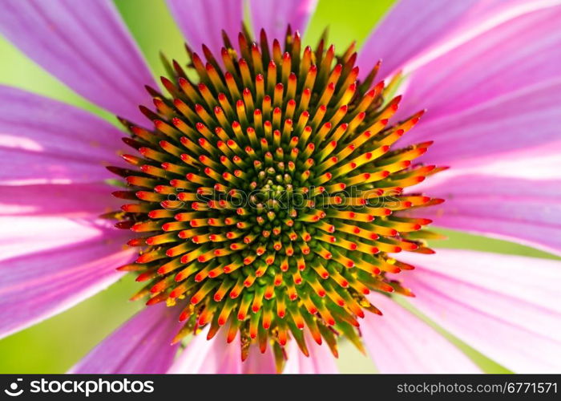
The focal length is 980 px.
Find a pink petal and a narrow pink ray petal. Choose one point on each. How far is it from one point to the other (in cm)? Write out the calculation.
Pink petal: pixel (409, 342), depth: about 10.2 cm
Narrow pink ray petal: pixel (495, 129), depth: about 10.0 cm
Offset in the image plane: about 2.4 cm
Depth offset = 10.2 - 10.0 = 0.2 cm
Distance = sqrt(offset in the image plane^2 + depth offset^2) = sqrt(2.4^2 + 0.2^2) = 2.4 cm
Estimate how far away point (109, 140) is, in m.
0.10
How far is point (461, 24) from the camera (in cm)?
9.7
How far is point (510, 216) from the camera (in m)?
0.10
